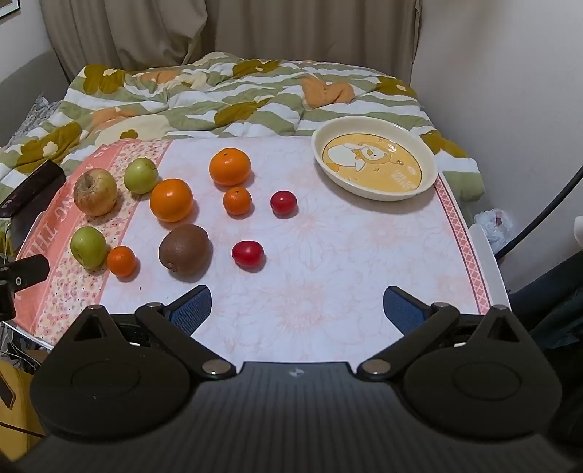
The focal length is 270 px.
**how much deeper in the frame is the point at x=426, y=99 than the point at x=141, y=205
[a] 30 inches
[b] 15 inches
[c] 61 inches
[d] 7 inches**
[a]

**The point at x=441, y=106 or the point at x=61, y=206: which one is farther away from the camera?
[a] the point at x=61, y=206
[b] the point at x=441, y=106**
[b]

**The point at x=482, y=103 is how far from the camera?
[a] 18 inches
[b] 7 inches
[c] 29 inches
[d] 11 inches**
[c]

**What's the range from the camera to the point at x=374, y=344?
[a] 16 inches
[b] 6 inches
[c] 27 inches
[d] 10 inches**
[d]

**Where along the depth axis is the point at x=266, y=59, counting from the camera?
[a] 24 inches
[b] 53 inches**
[b]

